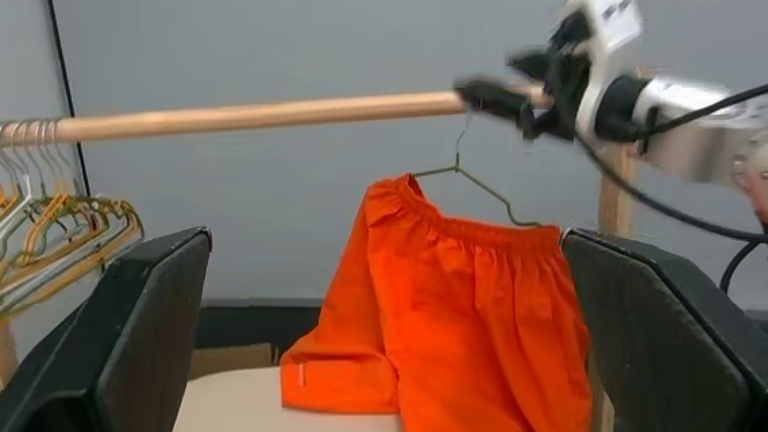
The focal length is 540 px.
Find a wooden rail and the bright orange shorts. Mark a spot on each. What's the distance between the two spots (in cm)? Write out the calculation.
Wooden rail: at (270, 116), depth ≈ 61.9 cm
Bright orange shorts: at (471, 326), depth ≈ 59.2 cm
Gap across the image ≈ 32.8 cm
Depth gap = 61.9 - 59.2 = 2.7 cm
Straight-line distance = √(gap across the image² + depth gap²) = √(32.8² + 2.7²) = 32.9 cm
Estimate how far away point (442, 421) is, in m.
0.502
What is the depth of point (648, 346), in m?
0.078
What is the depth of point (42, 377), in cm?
6.3
